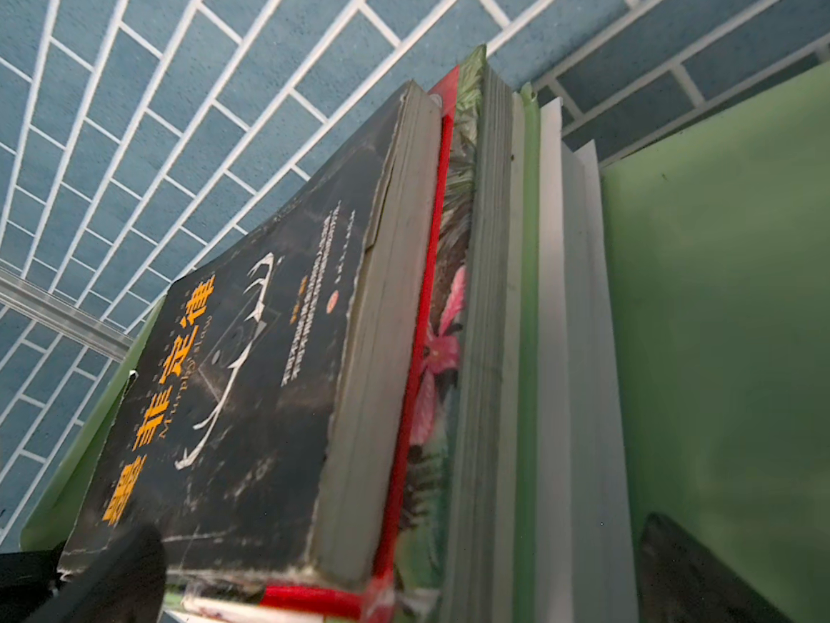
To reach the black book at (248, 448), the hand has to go left.
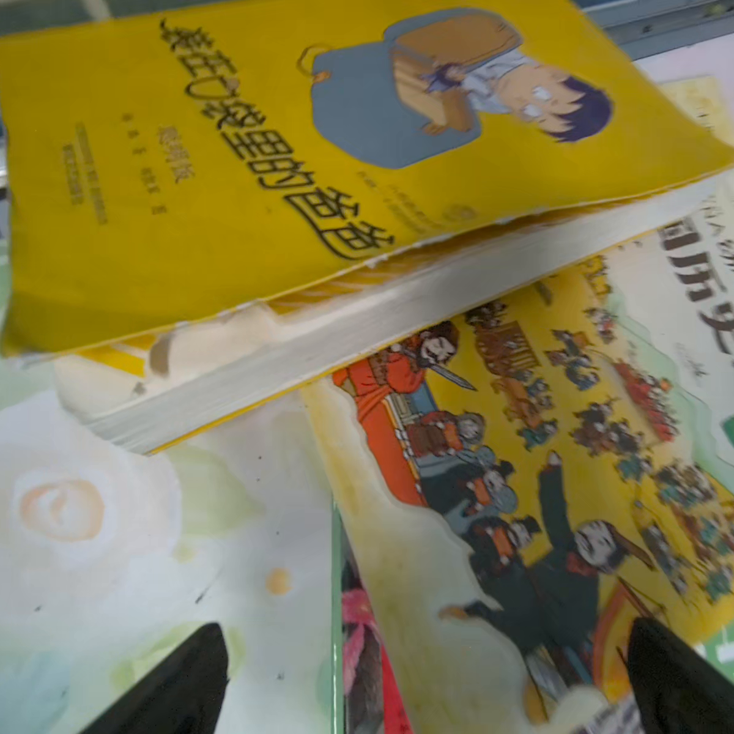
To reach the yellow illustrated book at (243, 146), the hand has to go left.
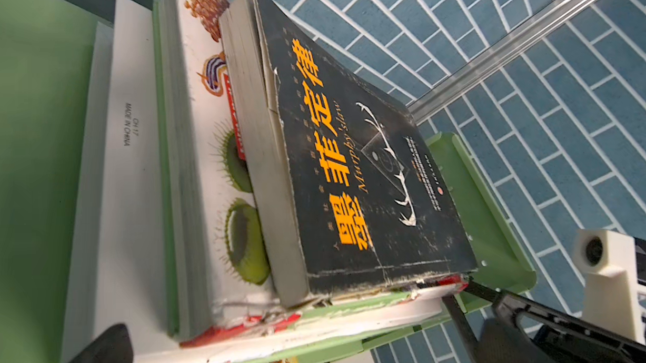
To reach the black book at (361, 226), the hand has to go right.
